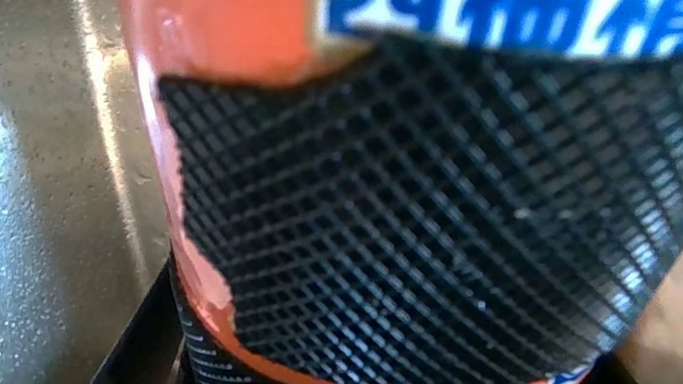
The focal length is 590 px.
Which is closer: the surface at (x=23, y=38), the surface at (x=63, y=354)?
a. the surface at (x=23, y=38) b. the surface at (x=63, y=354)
a. the surface at (x=23, y=38)
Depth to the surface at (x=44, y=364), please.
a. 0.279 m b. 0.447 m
b. 0.447 m
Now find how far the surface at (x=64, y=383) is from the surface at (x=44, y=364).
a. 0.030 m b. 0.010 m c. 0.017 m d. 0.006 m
a. 0.030 m
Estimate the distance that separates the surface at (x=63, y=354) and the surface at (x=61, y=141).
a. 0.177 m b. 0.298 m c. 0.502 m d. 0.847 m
a. 0.177 m
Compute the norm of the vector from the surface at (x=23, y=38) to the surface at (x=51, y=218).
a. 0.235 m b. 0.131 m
b. 0.131 m
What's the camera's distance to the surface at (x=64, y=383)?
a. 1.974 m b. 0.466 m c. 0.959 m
b. 0.466 m
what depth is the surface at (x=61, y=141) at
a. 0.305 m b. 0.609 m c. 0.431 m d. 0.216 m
c. 0.431 m
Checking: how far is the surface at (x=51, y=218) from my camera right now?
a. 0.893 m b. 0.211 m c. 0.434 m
c. 0.434 m
